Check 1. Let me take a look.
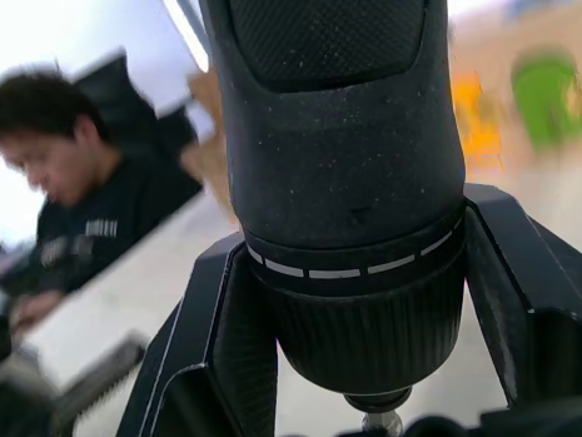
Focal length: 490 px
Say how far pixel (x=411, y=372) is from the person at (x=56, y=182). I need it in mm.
Around 1019 mm
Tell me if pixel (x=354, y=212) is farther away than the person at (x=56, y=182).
No
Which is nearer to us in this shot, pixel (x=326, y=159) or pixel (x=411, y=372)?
Pixel (x=326, y=159)
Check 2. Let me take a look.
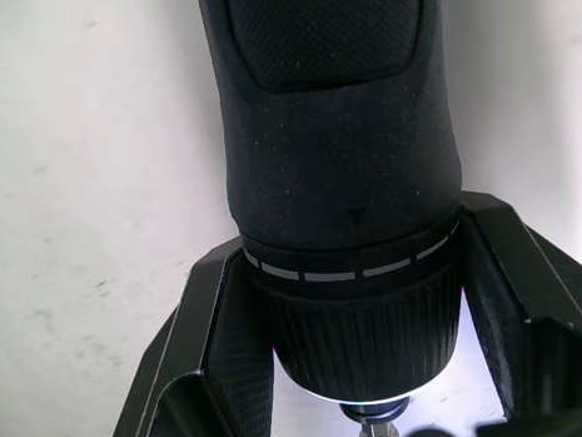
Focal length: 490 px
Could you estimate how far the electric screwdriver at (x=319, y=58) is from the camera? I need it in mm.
Around 62 mm
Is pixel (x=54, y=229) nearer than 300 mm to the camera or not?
Yes
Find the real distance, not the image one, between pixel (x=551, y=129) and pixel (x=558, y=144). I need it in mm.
Around 4 mm
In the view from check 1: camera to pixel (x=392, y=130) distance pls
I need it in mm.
Around 64 mm
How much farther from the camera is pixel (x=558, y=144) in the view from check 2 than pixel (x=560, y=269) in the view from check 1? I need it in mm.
36 mm
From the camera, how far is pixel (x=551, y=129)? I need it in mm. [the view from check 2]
Around 97 mm
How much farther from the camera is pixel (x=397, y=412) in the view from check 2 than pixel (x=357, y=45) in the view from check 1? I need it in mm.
35 mm
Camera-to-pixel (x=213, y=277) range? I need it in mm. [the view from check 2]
Around 79 mm
